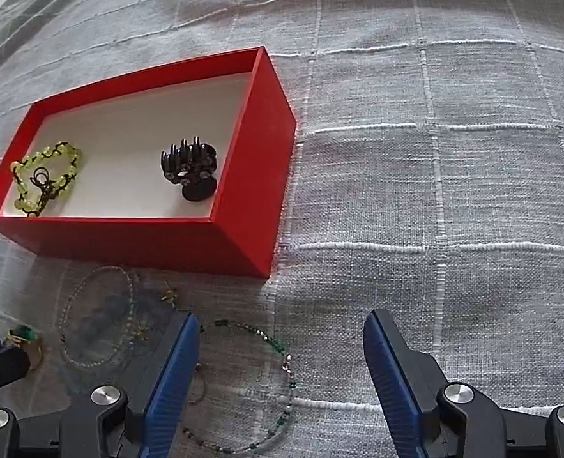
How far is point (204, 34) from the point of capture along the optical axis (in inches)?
11.59

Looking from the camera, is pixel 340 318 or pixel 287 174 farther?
pixel 287 174

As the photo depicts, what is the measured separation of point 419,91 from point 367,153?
0.179ft

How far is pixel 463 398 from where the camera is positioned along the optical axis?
76 mm

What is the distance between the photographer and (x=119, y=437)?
70mm

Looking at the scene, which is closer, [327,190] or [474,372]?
[474,372]

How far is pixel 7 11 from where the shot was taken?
0.610 meters

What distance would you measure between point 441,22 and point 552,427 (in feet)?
0.817

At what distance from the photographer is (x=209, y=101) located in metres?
0.183

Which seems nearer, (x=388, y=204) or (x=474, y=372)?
(x=474, y=372)

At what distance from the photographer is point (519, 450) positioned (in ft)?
0.209

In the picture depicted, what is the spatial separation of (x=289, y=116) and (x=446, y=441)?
17.2cm

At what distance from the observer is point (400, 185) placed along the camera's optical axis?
0.603 ft

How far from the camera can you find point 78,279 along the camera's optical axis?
215 mm

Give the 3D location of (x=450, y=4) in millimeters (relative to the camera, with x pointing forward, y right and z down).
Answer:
(231, 121, -160)

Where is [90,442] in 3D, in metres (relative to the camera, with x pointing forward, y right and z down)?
(0.062, -0.037, 0.042)

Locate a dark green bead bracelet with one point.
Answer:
(255, 389)

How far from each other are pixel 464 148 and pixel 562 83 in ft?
0.286
